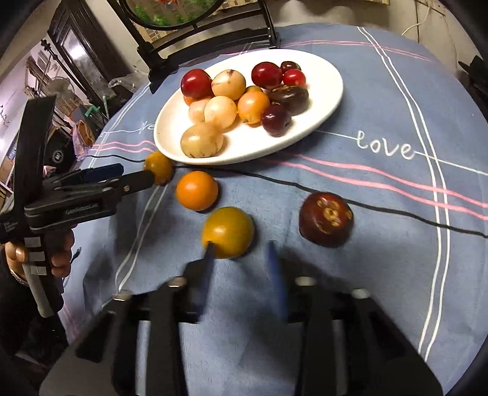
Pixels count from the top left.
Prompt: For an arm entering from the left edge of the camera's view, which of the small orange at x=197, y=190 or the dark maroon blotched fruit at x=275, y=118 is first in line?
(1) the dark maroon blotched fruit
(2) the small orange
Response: (2)

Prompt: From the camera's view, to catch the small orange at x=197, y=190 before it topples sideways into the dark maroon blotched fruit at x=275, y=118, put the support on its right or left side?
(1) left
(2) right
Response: (2)

